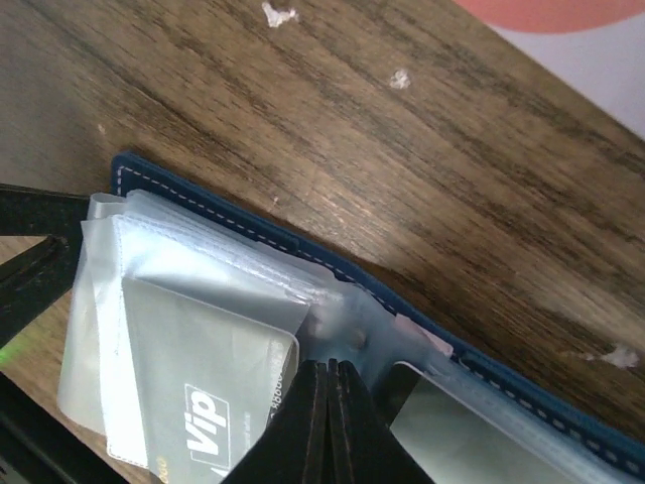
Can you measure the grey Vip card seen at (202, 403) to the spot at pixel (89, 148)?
Roughly 7.8 cm in a straight line.
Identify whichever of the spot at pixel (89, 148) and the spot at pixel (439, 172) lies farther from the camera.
The spot at pixel (89, 148).
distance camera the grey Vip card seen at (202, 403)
Somewhere near 10.3 cm.
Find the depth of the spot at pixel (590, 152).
6.5 cm.
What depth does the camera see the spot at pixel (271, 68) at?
Depth: 8.1 cm.
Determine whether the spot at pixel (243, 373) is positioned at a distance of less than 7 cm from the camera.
nope
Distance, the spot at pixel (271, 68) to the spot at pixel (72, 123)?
Estimated: 6.7 cm.
